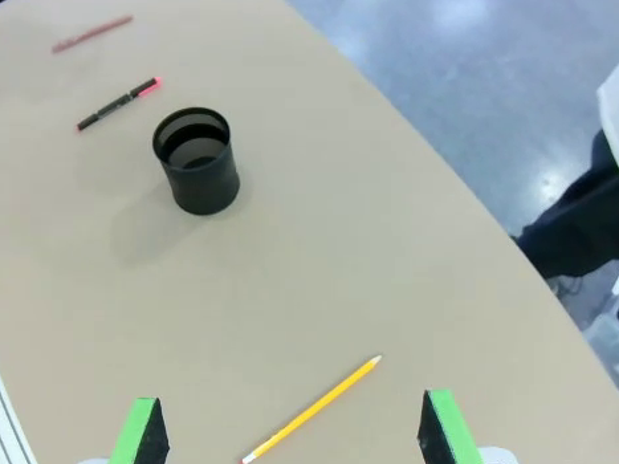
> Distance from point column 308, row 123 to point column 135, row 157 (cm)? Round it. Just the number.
23
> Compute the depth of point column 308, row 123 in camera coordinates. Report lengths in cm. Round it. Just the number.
62
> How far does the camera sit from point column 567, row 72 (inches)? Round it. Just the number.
80
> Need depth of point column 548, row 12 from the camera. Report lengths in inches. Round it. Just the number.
88
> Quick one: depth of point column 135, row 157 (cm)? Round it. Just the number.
59
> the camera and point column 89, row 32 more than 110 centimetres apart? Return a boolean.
false
